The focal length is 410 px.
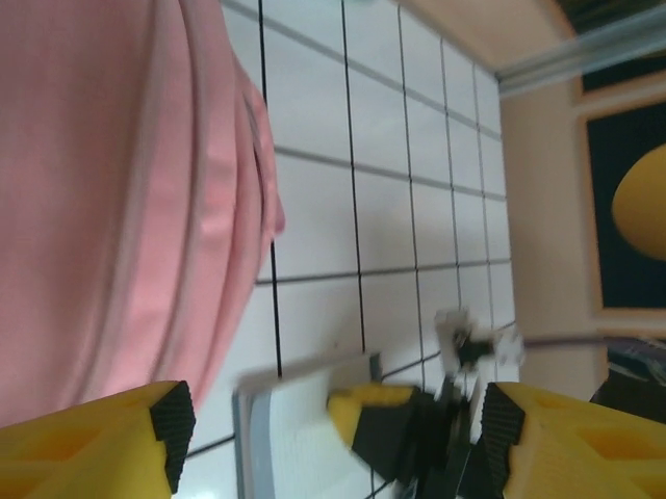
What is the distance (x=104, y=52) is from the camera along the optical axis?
0.474 feet

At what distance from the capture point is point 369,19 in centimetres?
42.1

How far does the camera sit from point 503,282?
0.642 meters

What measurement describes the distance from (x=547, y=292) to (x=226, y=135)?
666 mm

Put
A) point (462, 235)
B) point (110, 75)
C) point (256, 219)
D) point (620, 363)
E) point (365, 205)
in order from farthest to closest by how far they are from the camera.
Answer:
point (620, 363) → point (462, 235) → point (365, 205) → point (256, 219) → point (110, 75)

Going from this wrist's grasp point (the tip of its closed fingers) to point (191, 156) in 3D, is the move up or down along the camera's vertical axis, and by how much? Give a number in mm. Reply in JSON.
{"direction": "up", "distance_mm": 73}

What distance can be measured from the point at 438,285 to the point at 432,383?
4.41 inches

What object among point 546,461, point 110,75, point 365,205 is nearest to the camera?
point 546,461

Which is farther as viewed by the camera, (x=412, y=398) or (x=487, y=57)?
(x=487, y=57)

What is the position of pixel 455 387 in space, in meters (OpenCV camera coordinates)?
(0.095, 0.103, 0.313)

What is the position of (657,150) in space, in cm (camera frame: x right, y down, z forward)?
(48.6, -15.2, 60.7)

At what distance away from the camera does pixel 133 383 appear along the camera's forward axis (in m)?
0.147

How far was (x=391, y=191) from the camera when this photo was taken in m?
0.429

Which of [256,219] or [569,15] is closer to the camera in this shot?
[256,219]

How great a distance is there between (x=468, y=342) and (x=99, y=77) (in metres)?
0.244

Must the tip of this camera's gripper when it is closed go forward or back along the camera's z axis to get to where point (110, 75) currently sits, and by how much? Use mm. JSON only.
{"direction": "forward", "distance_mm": 51}

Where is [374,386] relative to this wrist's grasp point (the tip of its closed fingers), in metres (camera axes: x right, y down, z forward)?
(0.033, 0.072, 0.233)

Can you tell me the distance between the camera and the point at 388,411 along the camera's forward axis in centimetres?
28.2

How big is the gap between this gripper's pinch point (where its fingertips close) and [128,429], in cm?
4.4

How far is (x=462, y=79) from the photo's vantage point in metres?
0.580

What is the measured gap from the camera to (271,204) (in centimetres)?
23.2

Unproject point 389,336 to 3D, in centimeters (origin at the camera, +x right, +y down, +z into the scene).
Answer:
(5.8, 8.3, 40.7)

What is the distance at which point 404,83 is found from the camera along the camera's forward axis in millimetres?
463

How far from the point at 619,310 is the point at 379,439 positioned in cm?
54.6

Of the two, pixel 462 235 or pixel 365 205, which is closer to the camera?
pixel 365 205

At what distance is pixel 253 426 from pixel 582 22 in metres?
0.697

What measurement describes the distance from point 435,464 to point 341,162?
0.250m
